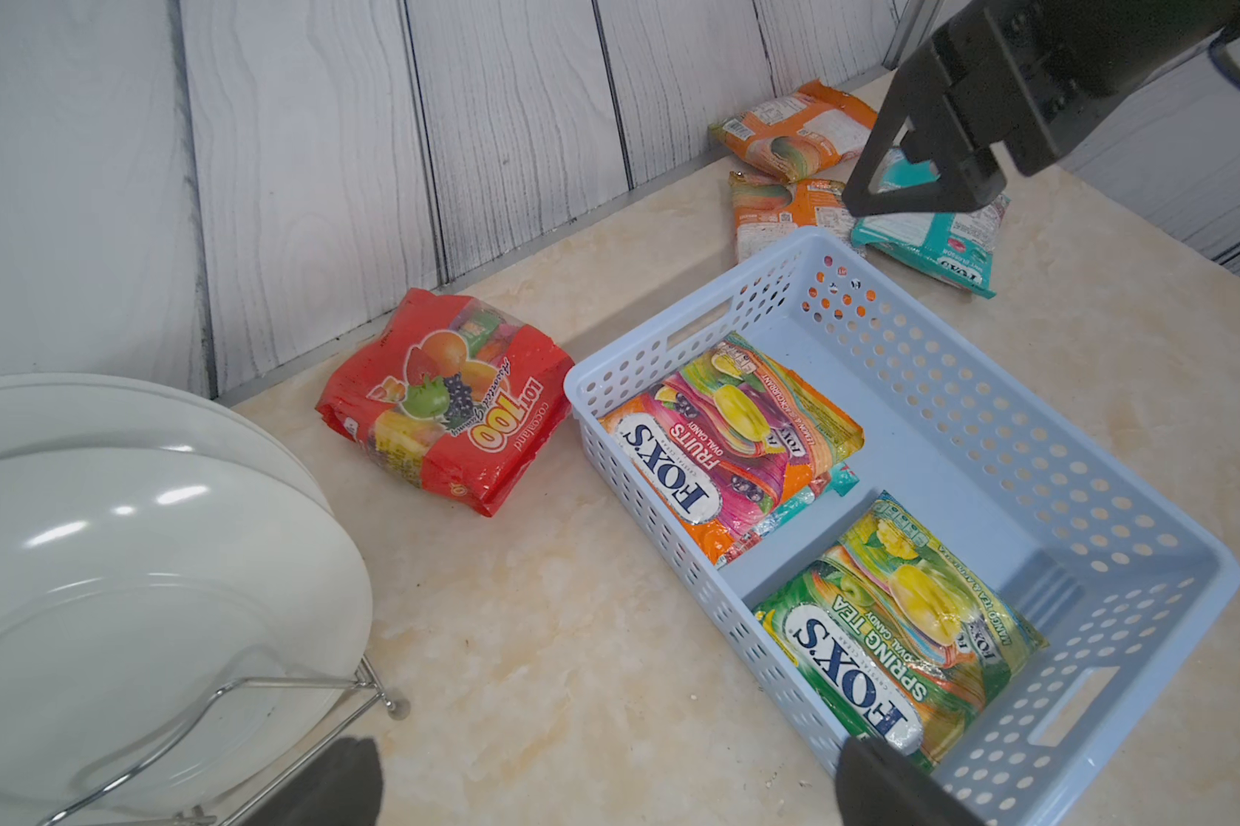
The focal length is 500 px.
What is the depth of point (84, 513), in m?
0.176
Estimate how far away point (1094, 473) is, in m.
0.309
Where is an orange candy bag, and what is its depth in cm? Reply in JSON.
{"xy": [805, 131], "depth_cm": 52.4}
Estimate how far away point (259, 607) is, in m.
0.224
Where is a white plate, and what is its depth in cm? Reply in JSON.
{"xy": [85, 583], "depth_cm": 18.0}
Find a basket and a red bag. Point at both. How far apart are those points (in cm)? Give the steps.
Basket: at (1071, 537), depth ≈ 34.1 cm
Red bag: at (450, 401), depth ≈ 36.2 cm
Gap across the image ≈ 44.2 cm
Depth gap = 36.2 - 34.1 = 2.1 cm
Distance = √(gap across the image² + depth gap²) = √(44.2² + 2.1²) = 44.2 cm
